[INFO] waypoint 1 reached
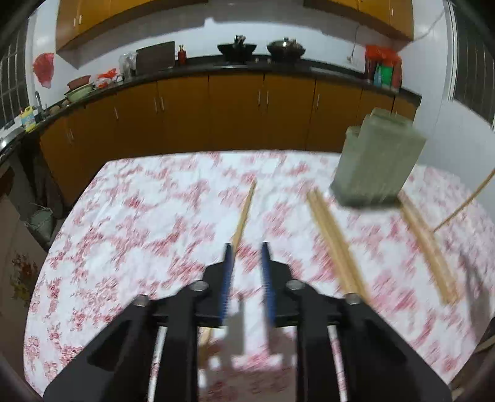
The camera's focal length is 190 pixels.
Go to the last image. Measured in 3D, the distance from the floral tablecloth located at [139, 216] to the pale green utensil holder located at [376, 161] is 34 cm.
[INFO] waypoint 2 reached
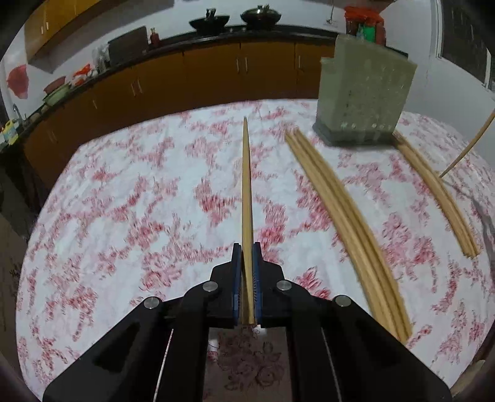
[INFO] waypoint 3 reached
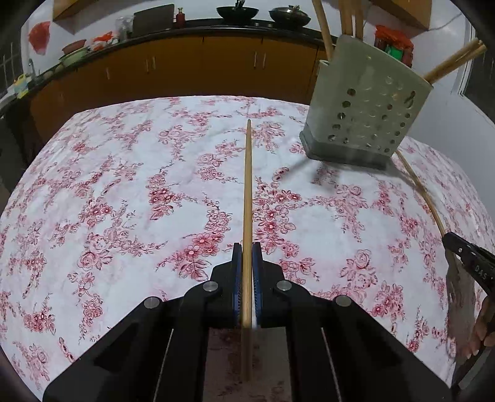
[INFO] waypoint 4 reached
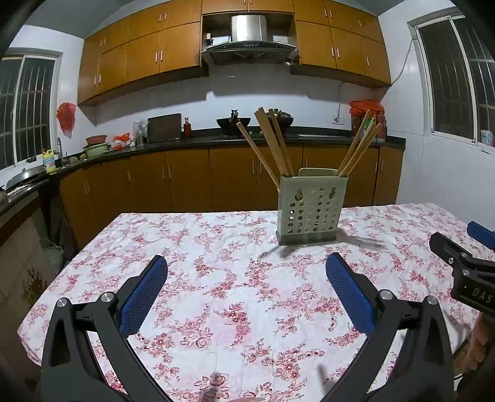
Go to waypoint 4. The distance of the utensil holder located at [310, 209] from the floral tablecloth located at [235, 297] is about 21 cm.
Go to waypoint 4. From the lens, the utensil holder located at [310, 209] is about 35 cm away.
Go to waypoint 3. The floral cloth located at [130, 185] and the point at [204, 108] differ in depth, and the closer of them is the floral cloth located at [130, 185].
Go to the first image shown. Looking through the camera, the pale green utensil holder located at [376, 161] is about 21 cm away.
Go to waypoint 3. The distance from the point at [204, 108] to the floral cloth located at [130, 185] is 17 cm.
